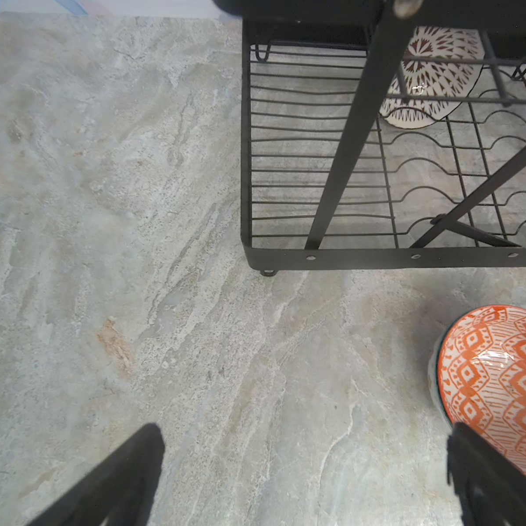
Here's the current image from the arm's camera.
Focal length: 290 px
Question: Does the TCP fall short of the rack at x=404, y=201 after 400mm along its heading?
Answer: no

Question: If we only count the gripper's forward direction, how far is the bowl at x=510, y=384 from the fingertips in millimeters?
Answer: 133

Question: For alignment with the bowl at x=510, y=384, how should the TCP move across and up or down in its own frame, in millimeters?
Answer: right by 187; down by 123

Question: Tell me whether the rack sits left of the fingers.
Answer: no

